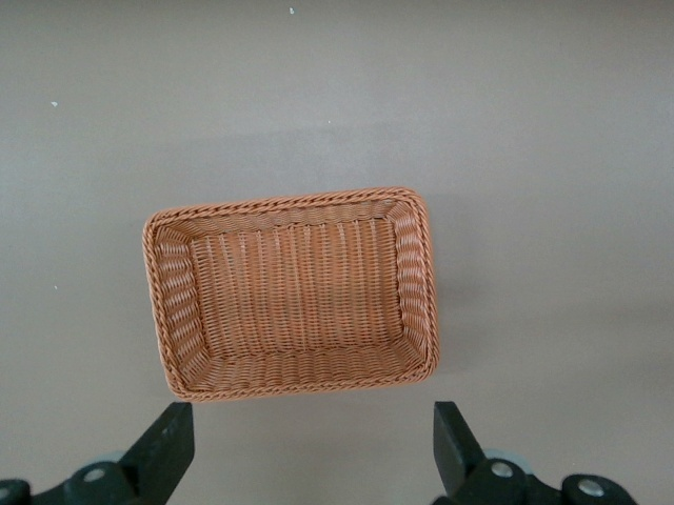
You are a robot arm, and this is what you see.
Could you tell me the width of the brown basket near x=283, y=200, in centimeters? 24.1 centimetres
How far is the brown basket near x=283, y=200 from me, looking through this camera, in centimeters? 48.2 centimetres
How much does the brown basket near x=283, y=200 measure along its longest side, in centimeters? 34.3 centimetres
